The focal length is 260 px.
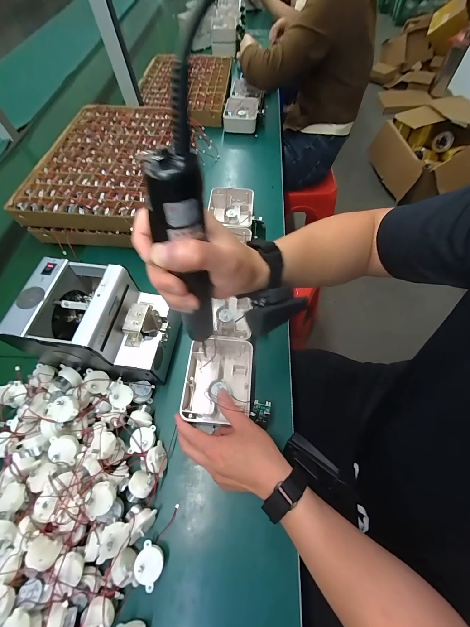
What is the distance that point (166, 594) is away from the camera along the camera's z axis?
307 mm

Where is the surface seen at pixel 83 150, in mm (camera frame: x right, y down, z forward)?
(-349, -377, 601)

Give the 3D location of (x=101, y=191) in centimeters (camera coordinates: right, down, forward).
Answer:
(-27.2, -24.9, 53.1)

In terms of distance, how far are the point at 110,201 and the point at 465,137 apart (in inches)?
84.12

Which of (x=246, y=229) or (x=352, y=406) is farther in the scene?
(x=246, y=229)

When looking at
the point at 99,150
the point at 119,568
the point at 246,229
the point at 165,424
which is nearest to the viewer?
the point at 119,568

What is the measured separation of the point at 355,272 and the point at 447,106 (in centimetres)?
196.7

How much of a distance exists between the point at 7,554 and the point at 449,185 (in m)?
2.16

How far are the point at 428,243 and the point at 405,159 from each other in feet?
5.58

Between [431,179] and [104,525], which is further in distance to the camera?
[431,179]

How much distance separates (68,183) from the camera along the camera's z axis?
1.811 ft

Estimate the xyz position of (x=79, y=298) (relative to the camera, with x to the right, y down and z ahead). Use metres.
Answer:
(-0.240, -0.023, 0.402)

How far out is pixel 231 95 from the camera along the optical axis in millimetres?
828

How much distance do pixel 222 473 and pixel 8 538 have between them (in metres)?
0.24

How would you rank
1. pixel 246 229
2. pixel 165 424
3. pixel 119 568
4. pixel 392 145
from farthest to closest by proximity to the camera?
pixel 392 145
pixel 246 229
pixel 165 424
pixel 119 568

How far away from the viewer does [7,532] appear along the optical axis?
0.922 feet

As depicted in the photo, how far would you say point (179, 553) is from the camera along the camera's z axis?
327 millimetres

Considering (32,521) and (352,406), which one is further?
(352,406)

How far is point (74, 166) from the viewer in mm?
575

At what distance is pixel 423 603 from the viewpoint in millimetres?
243

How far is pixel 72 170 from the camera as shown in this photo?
0.57 meters

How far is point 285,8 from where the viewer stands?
1202 mm

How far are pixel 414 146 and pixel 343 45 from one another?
1286mm
